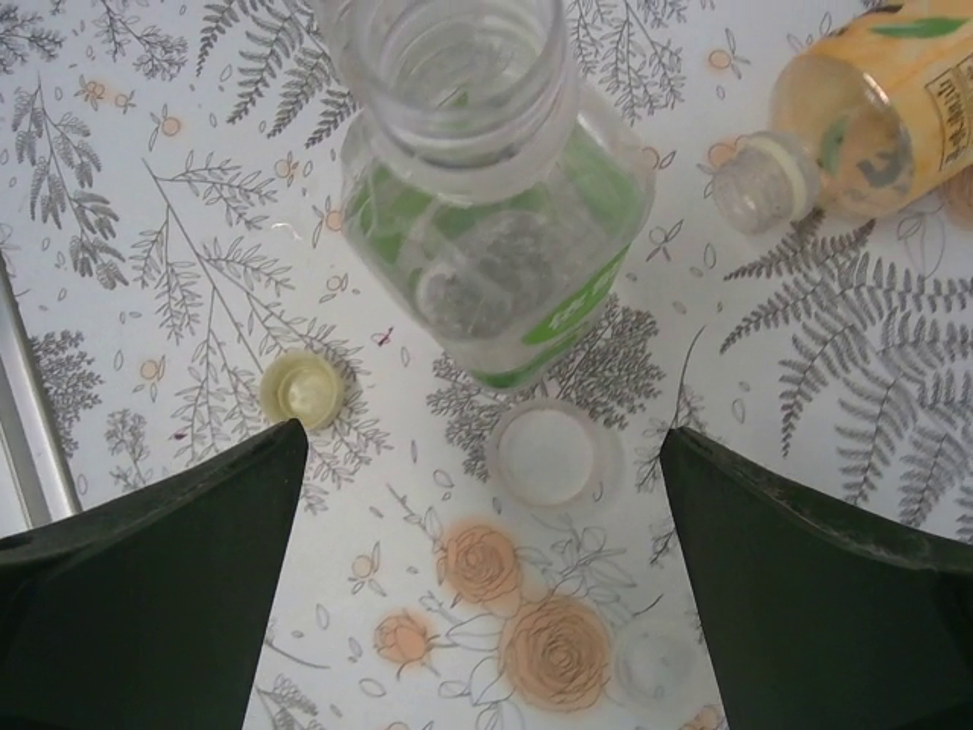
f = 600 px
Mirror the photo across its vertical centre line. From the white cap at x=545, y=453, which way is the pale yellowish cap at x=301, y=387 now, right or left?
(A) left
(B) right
(B)
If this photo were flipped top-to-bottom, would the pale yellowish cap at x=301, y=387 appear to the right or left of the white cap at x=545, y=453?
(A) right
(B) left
(B)
